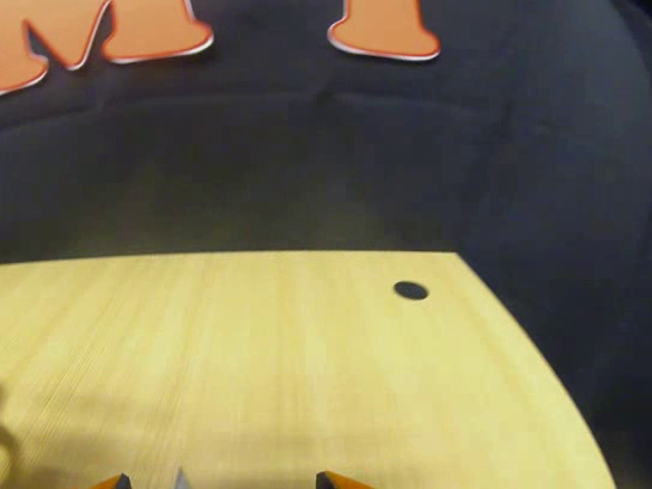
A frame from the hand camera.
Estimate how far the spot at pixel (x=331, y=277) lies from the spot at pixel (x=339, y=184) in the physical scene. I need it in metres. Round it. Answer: 0.17 metres
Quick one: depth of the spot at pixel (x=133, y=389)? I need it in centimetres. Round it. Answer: 34 centimetres
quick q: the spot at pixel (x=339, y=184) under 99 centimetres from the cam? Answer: Yes
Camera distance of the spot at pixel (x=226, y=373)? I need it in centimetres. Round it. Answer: 38 centimetres
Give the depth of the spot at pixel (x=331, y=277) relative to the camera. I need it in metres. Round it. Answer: 0.59 metres
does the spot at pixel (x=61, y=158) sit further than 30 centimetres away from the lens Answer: Yes
